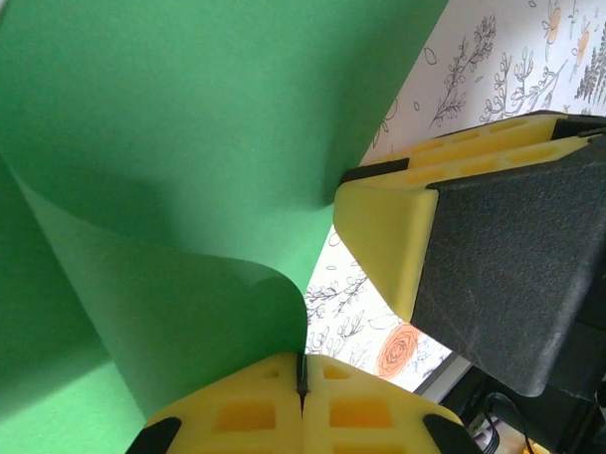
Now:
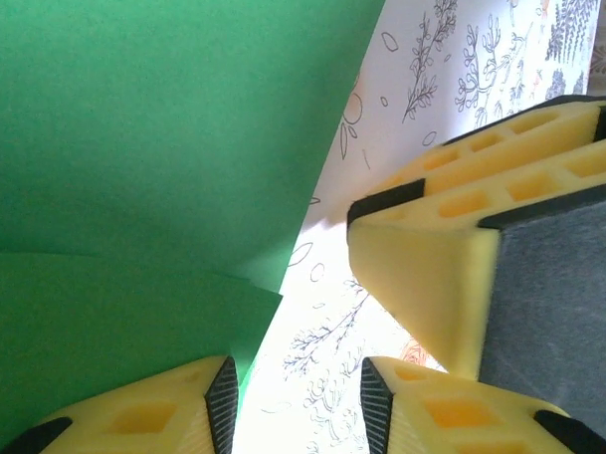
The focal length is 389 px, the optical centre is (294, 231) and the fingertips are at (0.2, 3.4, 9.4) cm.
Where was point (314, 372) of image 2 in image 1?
[317, 326]
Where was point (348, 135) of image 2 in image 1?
[381, 129]
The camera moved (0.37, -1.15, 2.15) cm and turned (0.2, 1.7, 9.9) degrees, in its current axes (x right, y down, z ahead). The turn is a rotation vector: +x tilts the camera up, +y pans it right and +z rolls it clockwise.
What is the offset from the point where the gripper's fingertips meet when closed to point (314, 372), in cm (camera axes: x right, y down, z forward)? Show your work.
In image 1: (317, 326)
Lens distortion: small
With the camera's turn undone = (317, 326) rotated by (-0.2, -1.7, -9.9) degrees = (322, 323)
Shift in y = 323 - 372 = -49 px
Pixels from centre = 323 - 231 = 92 px
Depth = (focal length · move down - pixels from centre · move ahead) / shift = (389 · (-1.15) - 92 · 2.15) / (-49) = (-447.35 - 197.8) / (-49) = -645.15 / (-49) = 13.2 cm
Right of the camera = (x - centre x) · depth / focal length = (314 - 294) · 13.2 / 389 = 0.7 cm
Down from the camera = (y - centre y) · depth / focal length = (372 - 231) · 13.2 / 389 = 4.8 cm
From the fingertips = (right, down, depth) - fingertips = (0.7, 4.8, 13.2) - (0.2, 3.4, 9.4) = (0.5, 1.4, 3.8) cm
If I closed now, would that point be between the fingertips? no
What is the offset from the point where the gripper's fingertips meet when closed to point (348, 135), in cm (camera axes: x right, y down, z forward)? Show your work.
In image 1: (381, 129)
Lens distortion: small, but the shift is too small to rely on once the turn is undone
Depth ≈ 11.4 cm
Right of the camera = (x - centre x) · depth / focal length = (348 - 294) · 11.4 / 389 = 1.6 cm
Down from the camera = (y - centre y) · depth / focal length = (135 - 231) · 11.4 / 389 = -2.8 cm
From the fingertips = (right, down, depth) - fingertips = (1.6, -2.8, 11.4) - (0.2, 3.4, 9.4) = (1.4, -6.2, 2.0) cm
If I closed now, would that point be between the fingertips? no
